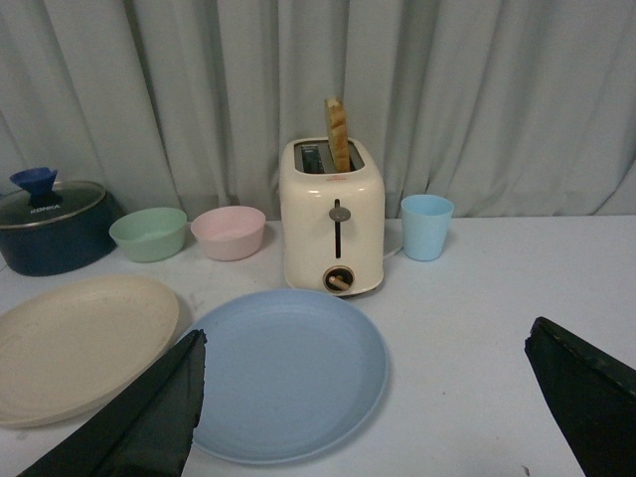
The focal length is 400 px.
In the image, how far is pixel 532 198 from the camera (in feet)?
2.302

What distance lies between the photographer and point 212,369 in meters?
0.420

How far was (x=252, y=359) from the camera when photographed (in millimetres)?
433

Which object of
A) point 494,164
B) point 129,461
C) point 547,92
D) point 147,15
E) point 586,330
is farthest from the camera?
point 494,164

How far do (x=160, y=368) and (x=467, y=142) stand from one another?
2.113ft

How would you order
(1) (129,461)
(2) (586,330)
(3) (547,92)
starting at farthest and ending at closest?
(3) (547,92) > (2) (586,330) > (1) (129,461)

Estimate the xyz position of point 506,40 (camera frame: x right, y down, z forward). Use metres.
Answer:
(0.264, -0.286, 0.551)

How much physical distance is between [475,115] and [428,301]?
304 millimetres

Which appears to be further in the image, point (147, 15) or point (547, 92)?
point (547, 92)

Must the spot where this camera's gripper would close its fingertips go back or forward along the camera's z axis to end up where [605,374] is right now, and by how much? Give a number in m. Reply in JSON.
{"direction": "back", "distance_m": 0.027}

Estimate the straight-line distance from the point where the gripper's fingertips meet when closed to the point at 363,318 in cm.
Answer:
36.8

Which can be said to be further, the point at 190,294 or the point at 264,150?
the point at 264,150

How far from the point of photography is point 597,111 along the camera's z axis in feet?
1.997

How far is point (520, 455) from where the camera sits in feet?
1.112

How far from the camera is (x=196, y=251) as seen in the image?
0.648 metres

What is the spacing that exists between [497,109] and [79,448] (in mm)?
665

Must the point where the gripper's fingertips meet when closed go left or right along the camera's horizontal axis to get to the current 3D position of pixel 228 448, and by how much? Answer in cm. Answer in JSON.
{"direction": "left", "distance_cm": 8.5}

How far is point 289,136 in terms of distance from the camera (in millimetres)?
614

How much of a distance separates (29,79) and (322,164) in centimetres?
45.8

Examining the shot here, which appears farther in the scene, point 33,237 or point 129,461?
point 33,237

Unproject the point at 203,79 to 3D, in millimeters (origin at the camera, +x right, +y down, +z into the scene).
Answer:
(-167, -237, 572)

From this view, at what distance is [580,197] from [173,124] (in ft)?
2.328

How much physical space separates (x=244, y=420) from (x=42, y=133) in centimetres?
56.7

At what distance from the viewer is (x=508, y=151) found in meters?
0.649

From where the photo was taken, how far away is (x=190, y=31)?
21.03 inches

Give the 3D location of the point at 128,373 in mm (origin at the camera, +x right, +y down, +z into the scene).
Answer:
(-202, 138, 419)

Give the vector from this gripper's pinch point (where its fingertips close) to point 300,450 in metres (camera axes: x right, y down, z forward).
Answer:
(-0.023, 0.156, 0.238)
